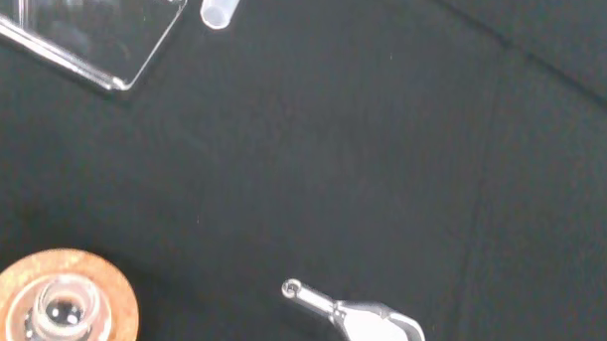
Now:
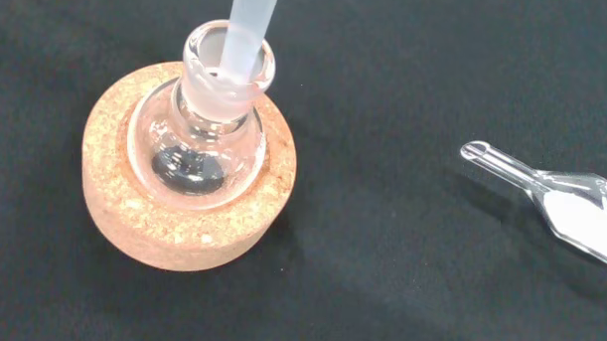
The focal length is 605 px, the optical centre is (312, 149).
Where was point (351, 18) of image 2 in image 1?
[208, 170]
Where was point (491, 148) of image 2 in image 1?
[302, 286]
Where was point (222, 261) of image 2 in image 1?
out of view
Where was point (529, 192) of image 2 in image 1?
[331, 319]
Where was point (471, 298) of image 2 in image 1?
out of view
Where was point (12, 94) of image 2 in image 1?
out of view
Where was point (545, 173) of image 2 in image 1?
[343, 303]
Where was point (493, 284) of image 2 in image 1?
out of view
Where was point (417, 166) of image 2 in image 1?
[248, 299]
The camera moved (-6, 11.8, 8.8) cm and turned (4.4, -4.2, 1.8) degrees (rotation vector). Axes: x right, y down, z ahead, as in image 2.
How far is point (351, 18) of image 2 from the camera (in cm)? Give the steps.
Match in image 1: (208, 170)
Lens distortion: small
With the camera's turn undone = (208, 170) rotated by (-4.4, 4.2, -1.8) degrees = (254, 219)
Disparity in y = 219 - 18 = 201 px
Pixels from centre = 219 - 149 = 70 px
Depth = (focal length * move down - pixels from centre * move ahead) / disparity = (605 * 11.8 - 70 * 8.8) / 201 = (7139 - 616) / 201 = 6523 / 201 = 32.5 cm
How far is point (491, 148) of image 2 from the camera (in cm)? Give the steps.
Match in image 1: (302, 286)
Lens distortion: small
With the camera's turn undone = (302, 286) rotated by (-4.4, 4.2, -1.8) degrees = (352, 336)
Disparity in y = 336 - 148 = 188 px
Pixels from centre = 336 - 149 = 187 px
Depth = (focal length * move down - pixels from centre * move ahead) / disparity = (605 * 11.8 - 187 * 8.8) / 188 = (7139 - 1645.6) / 188 = 5493.4 / 188 = 29.2 cm
